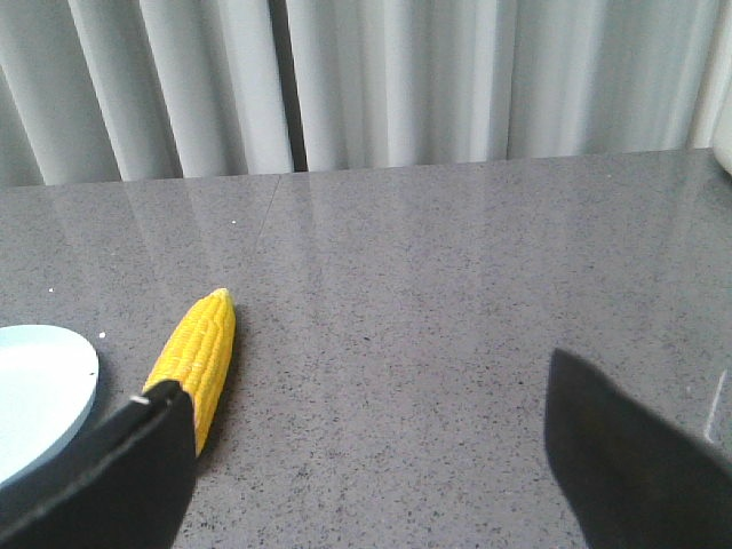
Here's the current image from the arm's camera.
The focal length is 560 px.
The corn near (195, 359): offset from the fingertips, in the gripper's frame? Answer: 120 mm left; 129 mm down; 242 mm forward
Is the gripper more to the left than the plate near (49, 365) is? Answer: no
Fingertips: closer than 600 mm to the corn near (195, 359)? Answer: yes
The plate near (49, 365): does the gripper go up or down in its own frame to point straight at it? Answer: down
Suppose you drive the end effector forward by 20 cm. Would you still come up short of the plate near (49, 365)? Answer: yes
